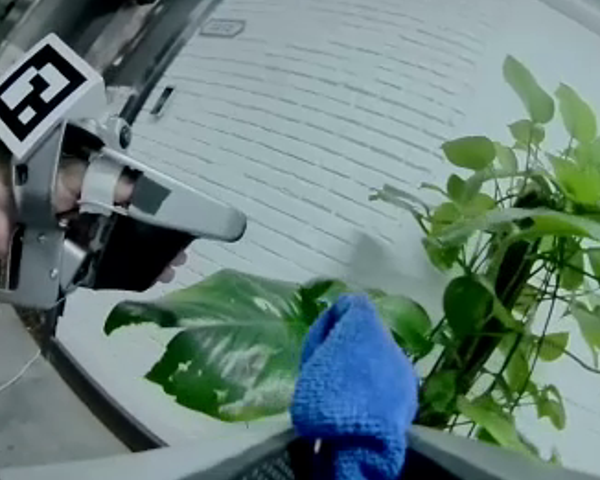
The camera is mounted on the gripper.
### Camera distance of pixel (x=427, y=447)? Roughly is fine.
Pixel (x=427, y=447) sits about 0.07 m away.

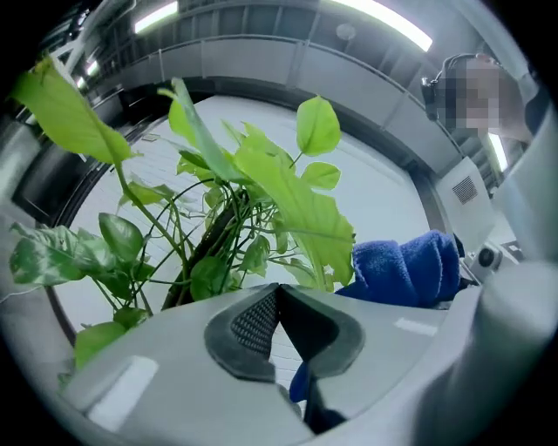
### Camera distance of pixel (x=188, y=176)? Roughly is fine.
Pixel (x=188, y=176) sits about 0.77 m away.

